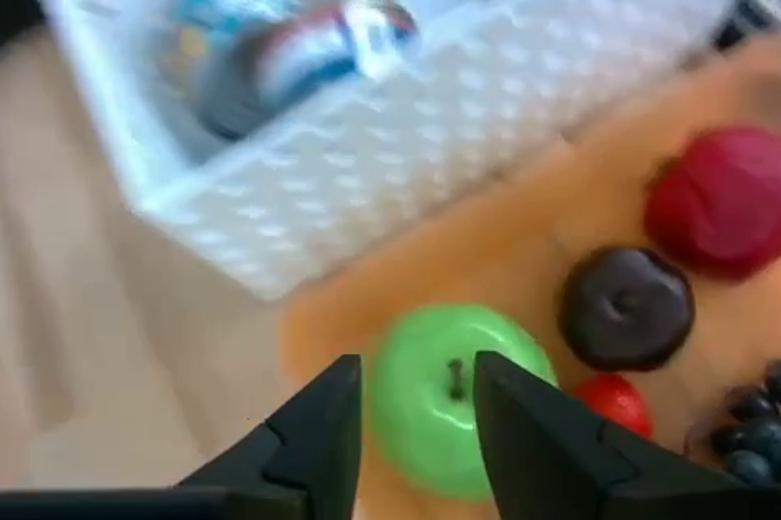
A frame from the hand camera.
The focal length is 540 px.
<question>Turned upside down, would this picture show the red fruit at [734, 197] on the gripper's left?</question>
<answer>yes</answer>
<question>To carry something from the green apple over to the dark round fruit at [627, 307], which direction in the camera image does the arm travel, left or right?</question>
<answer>right</answer>
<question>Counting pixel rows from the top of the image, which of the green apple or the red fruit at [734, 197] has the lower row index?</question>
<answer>the red fruit</answer>
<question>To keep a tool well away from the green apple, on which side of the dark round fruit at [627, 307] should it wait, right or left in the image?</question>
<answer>right</answer>
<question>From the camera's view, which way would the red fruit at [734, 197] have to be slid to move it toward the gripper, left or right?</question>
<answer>left</answer>
